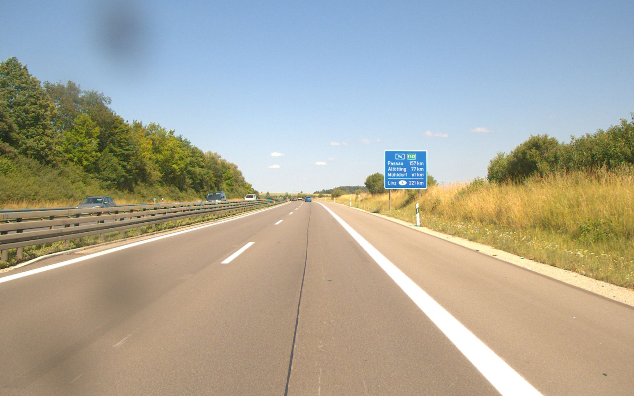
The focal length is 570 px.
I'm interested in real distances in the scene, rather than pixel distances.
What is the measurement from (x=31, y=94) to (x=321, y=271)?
183ft

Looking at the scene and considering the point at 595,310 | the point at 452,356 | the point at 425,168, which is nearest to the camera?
the point at 452,356

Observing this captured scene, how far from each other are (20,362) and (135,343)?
1055mm

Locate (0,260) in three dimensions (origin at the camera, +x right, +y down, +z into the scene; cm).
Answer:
(-718, 135, 1311)

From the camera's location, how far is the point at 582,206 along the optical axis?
16.8 metres

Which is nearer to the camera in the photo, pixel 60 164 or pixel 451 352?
pixel 451 352

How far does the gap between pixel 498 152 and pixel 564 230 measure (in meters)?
18.0

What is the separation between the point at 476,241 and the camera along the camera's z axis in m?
18.2

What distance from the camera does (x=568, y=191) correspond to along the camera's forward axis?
61.3ft

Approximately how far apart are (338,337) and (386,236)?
14226 millimetres

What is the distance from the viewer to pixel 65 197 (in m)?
56.2

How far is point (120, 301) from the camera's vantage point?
8.25 metres

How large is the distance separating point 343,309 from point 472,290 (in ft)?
8.21

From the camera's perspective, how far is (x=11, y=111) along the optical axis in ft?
186

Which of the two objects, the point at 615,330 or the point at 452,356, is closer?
the point at 452,356

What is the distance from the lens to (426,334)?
6.26 m

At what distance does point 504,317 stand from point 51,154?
2393 inches

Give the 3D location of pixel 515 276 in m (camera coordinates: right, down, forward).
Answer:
(3.71, 1.39, 10.57)

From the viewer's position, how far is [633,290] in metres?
9.28

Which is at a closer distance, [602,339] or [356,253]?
[602,339]

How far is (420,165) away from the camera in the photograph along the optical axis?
46373 mm

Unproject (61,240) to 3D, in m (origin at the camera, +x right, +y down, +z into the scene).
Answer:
(-6.79, 1.07, 15.28)

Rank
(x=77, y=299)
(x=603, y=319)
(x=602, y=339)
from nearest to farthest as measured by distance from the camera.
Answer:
(x=602, y=339) → (x=603, y=319) → (x=77, y=299)
